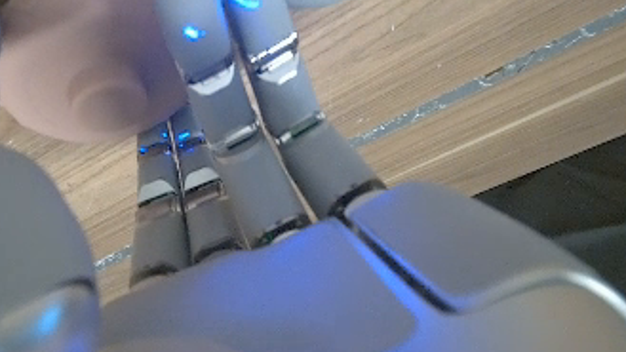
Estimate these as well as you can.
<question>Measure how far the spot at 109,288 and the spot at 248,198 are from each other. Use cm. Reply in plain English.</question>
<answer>That's roughly 31.5 cm.</answer>
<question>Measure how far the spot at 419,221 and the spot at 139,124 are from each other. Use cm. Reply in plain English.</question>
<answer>That's roughly 10.5 cm.</answer>
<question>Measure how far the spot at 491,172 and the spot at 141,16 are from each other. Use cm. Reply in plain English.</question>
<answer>That's roughly 40.4 cm.</answer>
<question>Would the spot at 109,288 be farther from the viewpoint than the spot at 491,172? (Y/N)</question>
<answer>N</answer>
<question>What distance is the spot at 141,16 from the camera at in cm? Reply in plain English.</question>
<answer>Roughly 12.1 cm.</answer>
